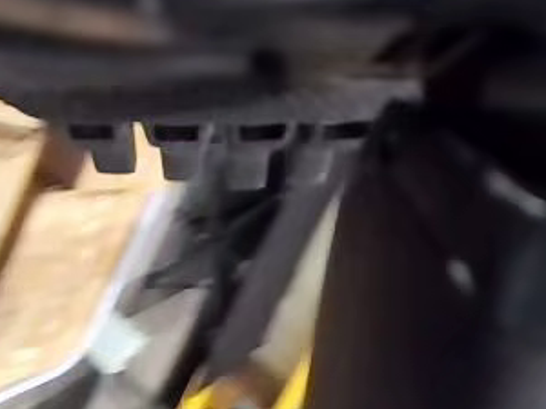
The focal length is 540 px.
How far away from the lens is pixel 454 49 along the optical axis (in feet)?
0.18

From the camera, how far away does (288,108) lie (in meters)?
0.08

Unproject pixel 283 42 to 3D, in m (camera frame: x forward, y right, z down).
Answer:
(0.056, 0.001, -0.017)

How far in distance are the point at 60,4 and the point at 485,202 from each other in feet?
0.14

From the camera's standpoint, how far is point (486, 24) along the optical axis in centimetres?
5.2

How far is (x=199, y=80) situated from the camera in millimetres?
65

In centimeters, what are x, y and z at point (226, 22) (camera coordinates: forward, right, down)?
(5.2, -0.5, -1.8)

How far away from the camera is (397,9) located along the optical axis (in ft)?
0.17

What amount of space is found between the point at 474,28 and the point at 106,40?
3.5 cm

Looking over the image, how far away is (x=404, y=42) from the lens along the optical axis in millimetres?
55

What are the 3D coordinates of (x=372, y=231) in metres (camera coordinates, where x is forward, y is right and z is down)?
(0.063, 0.011, 0.003)

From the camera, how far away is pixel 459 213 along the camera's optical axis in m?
0.05

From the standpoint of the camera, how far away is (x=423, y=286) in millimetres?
56

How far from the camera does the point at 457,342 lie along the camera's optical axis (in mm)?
53
